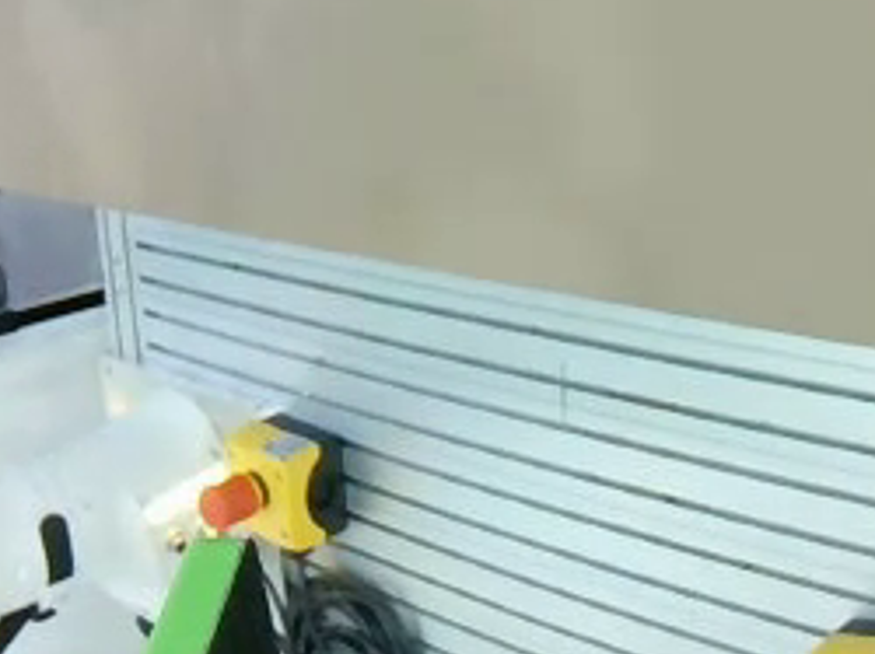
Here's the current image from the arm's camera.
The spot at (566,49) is zero centimetres above the table.
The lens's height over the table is forty-four centimetres.
